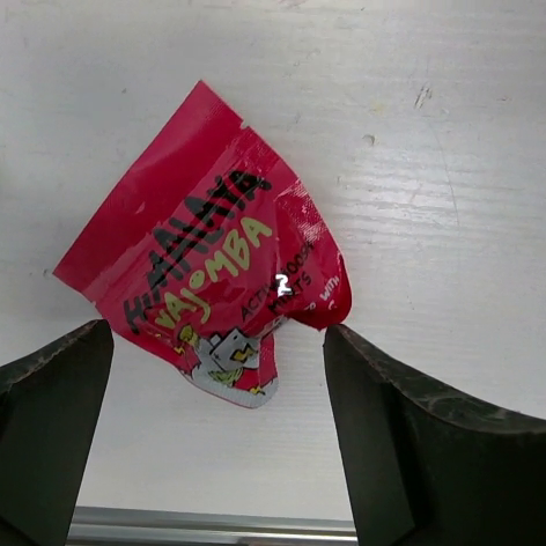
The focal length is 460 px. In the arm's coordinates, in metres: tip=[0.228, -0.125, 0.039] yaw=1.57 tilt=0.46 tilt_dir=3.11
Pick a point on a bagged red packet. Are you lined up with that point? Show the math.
Bagged red packet: at (208, 248)
Going straight down, the gripper lands at: (215, 331)
Gap right in the picture ≈ -0.002 m
Gap up in the picture ≈ 0.027 m
Picture right, in the arm's axes = (cos(yaw), sin(yaw)) = (cos(1.57), sin(1.57)) = (0.001, 1.000)
Picture up, in the arm's axes = (-sin(yaw), cos(yaw)) = (-1.000, 0.001)
Move = gap right * picture right + gap up * picture up = -0.002 * (0.001, 1.000) + 0.027 * (-1.000, 0.001) = (-0.027, -0.002) m
New position = tip + move = (0.228, -0.125) + (-0.027, -0.002) = (0.201, -0.127) m
Distance to move = sqrt((-0.027)^2 + (-0.002)^2) = 0.027 m
Lined up (within 0.02 m)? 0.027 >= 0.02, so no
